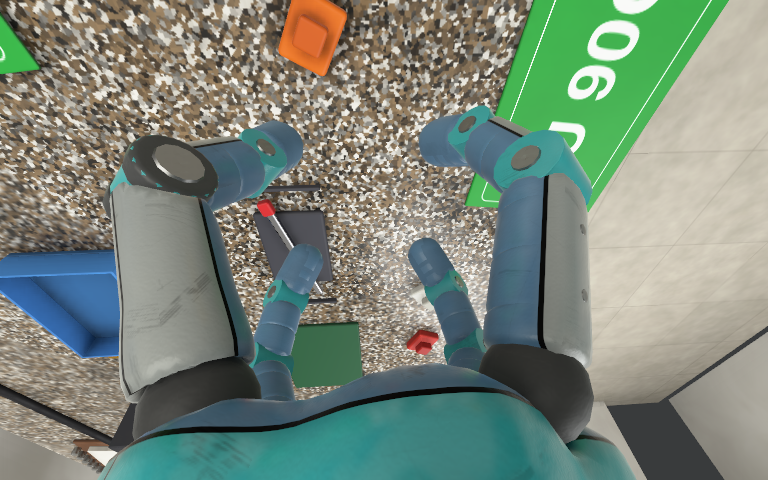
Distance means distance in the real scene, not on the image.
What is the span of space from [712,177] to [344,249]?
1.692 m

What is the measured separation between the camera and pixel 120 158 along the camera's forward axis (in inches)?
12.36

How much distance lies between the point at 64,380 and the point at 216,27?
0.714 m

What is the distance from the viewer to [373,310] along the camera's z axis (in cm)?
50.7

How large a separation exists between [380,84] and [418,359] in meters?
0.508

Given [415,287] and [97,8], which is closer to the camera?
[97,8]

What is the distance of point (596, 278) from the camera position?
5.618ft

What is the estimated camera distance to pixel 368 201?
0.367 metres

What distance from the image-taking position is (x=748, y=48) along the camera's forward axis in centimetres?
99.3

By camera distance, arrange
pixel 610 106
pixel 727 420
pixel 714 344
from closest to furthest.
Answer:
pixel 610 106 → pixel 714 344 → pixel 727 420

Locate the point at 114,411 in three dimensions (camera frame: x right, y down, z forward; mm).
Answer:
(-583, 371, 690)

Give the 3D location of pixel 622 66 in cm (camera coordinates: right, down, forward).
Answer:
(21.2, -15.4, 28.3)

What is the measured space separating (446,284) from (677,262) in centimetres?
215.4

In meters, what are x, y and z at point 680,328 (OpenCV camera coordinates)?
(1.979, 0.591, 2.127)

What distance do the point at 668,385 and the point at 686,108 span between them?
2787mm

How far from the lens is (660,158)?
4.062 feet

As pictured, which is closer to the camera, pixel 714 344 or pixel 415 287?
pixel 415 287

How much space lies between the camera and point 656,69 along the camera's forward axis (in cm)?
28.6

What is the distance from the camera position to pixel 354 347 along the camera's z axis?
56.6 cm

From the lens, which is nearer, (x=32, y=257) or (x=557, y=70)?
(x=557, y=70)

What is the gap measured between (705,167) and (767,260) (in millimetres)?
956

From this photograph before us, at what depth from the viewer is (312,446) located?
0.031 m

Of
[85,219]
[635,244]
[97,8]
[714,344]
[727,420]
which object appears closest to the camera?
[97,8]
